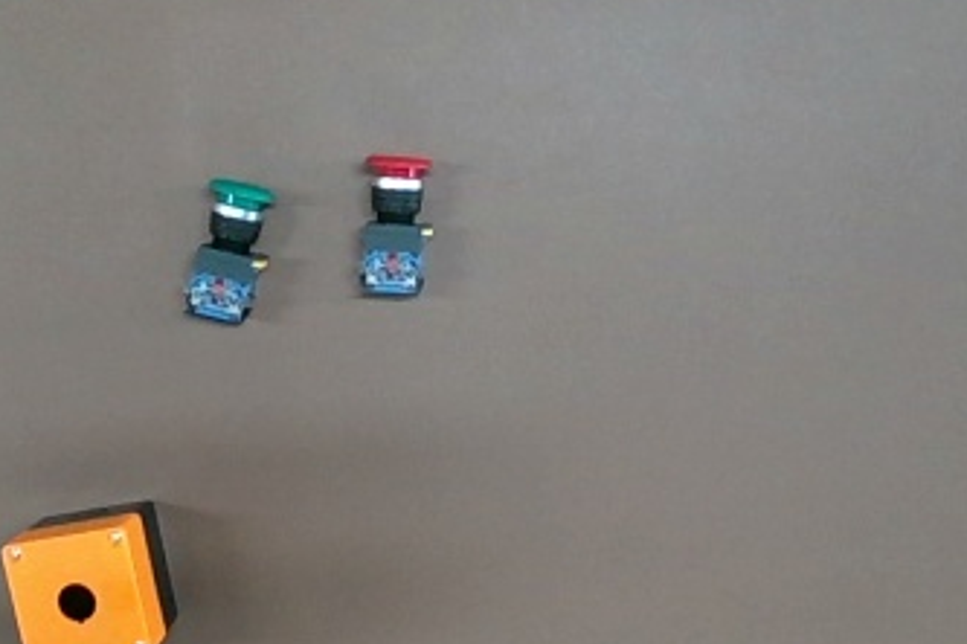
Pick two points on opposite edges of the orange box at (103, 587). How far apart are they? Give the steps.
Physical size: about 8.4 cm
Endpoints: (15, 606), (166, 574)
Apparent size = sqrt((166 - 15)^2 + (606 - 574)^2) = 154 px
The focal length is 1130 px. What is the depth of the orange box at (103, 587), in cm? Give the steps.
Distance from the camera = focal length * physical size / apparent size = 1130 * 8.4 / 154 = 61.6 cm
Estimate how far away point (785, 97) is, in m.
0.64
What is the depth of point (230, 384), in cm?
67.2
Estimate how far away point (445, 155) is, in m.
0.65
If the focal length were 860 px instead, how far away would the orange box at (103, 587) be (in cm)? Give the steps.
Distance from the camera = focal length * physical size / apparent size = 860 * 8.4 / 154 = 46.9 cm
